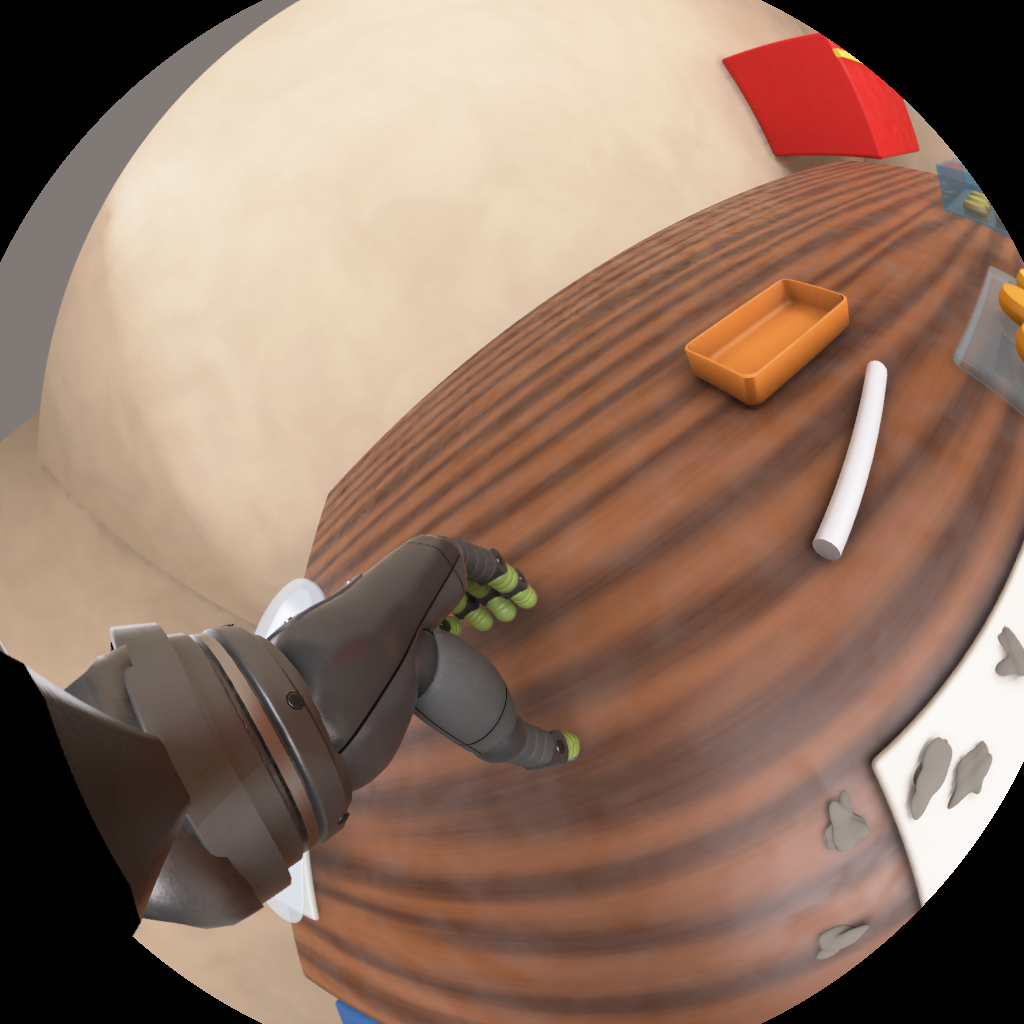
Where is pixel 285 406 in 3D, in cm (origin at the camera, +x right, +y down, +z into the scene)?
(-81.4, -37.9, 100.8)

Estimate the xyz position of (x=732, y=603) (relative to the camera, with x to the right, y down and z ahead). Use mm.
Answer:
(117, 48, 152)

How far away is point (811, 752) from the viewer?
8.3 centimetres

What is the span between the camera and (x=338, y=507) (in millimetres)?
659

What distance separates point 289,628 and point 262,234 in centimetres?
128.4

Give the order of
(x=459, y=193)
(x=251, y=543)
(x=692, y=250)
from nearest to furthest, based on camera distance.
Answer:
(x=692, y=250) < (x=459, y=193) < (x=251, y=543)

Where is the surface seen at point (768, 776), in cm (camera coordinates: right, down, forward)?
(11.6, 11.9, 9.0)

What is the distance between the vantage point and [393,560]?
113 mm

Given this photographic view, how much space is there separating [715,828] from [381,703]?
16.1cm

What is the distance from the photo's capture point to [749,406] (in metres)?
0.206

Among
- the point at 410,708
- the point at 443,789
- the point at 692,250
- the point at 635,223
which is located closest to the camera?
the point at 410,708

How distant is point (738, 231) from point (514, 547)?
0.658 meters

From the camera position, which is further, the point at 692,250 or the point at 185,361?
the point at 185,361

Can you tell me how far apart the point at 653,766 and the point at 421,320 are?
3.888ft

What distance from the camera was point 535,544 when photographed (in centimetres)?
26.6

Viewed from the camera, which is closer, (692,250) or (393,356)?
(692,250)

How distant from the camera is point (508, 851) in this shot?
0.431 ft

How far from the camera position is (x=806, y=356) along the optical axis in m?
0.175

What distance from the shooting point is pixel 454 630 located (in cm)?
20.3

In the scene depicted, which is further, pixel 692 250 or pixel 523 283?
pixel 523 283

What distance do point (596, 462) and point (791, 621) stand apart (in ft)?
0.626

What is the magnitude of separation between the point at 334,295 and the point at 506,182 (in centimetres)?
65.6

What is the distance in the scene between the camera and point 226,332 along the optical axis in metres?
0.770
